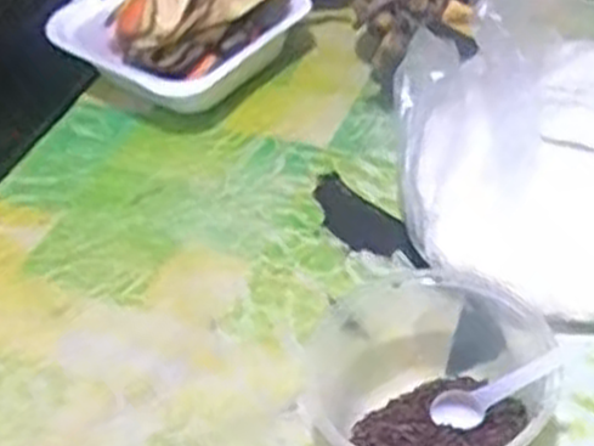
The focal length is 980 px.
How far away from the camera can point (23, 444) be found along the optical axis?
1.504 ft

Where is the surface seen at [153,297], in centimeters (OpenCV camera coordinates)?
(-7.5, 3.9, 51.9)

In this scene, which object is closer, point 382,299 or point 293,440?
point 293,440

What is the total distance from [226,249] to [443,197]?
12.6cm

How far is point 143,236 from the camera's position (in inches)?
21.94

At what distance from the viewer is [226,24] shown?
62.2 cm

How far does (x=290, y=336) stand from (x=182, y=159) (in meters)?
0.162

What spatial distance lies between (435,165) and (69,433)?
0.222 metres

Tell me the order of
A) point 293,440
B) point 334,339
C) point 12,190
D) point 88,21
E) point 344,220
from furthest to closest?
point 88,21, point 12,190, point 344,220, point 334,339, point 293,440

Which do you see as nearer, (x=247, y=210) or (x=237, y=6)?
(x=247, y=210)

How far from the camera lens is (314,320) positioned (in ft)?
1.606

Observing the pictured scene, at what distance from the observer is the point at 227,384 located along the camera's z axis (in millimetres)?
466

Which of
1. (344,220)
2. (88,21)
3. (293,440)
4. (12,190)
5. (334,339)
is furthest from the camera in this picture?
(88,21)

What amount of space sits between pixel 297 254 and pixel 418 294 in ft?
0.254

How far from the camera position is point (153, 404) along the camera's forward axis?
0.463 meters

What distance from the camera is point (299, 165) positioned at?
58.4 centimetres

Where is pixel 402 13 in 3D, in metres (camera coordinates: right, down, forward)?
(0.060, -0.116, 0.554)

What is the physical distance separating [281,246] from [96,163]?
0.141 metres

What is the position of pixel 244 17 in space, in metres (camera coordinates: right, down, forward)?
(-0.032, -0.127, 0.624)

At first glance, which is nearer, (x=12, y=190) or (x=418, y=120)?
(x=418, y=120)

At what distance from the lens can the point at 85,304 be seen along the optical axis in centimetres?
51.9

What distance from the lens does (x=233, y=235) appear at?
1.791 ft

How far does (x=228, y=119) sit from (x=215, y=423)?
24.0 centimetres
